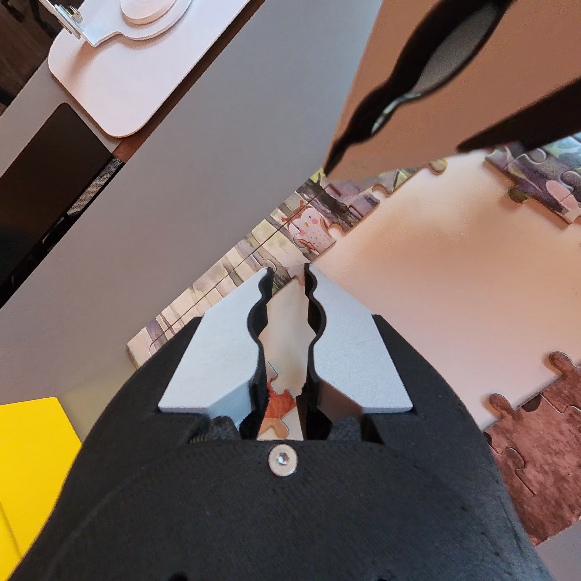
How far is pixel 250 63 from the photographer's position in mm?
186

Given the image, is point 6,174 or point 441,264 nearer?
point 441,264

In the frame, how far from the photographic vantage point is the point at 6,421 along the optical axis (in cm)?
15.9

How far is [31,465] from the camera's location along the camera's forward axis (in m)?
0.152

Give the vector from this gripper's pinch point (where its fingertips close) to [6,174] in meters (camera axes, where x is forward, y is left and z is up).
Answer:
(0.090, 0.282, 0.101)

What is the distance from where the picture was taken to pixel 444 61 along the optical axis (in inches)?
3.68

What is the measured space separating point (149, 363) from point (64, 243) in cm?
21.3

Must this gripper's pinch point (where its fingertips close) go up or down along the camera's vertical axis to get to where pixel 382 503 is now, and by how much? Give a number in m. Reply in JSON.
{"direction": "down", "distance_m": 0.053}

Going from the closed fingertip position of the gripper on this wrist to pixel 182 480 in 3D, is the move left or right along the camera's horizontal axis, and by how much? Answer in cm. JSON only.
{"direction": "left", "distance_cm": 2.0}

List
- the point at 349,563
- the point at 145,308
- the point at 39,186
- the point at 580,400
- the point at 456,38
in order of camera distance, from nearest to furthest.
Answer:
the point at 349,563
the point at 456,38
the point at 580,400
the point at 145,308
the point at 39,186

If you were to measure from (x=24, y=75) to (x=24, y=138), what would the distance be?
2.119 m

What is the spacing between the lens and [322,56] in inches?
6.76

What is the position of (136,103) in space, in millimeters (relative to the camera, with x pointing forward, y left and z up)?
(207, 131, 159)

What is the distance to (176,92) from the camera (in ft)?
0.673

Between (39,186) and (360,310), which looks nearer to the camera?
(360,310)

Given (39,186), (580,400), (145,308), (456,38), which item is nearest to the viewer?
(456,38)

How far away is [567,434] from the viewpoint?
113mm

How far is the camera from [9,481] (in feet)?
0.459

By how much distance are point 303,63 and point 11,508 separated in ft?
1.072

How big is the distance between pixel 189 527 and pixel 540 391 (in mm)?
158

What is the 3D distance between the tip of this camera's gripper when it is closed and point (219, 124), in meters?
0.129

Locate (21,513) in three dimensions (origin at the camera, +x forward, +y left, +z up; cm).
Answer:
(13.4, 14.8, -12.3)

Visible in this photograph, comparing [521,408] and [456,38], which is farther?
[521,408]

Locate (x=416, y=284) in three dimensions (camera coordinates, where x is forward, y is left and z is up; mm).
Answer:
(137, -71, 3)

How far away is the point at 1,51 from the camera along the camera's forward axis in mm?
1547

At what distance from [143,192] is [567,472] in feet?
1.002

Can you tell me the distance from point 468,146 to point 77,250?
0.270 m
